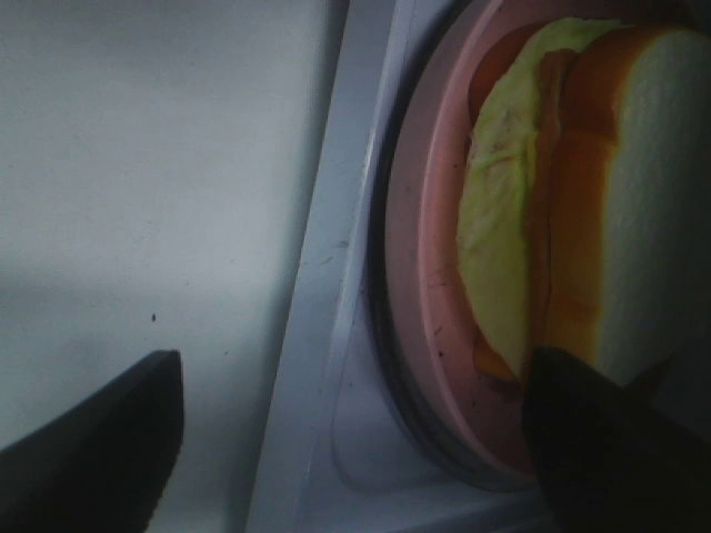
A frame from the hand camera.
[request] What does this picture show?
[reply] It shows a dim close-up of a sandwich in a pink dish beside a pale, speckled surface, with dark gripper fingers at the bottom edge.
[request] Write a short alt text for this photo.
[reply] A sandwich with a leafy green filling sits in a pink round dish, seen from a gripper's camera.
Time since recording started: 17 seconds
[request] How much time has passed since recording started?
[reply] 17 seconds
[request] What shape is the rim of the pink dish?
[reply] Curved, like a circle or oval
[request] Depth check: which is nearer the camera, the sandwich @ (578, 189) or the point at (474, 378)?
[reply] The sandwich @ (578, 189)
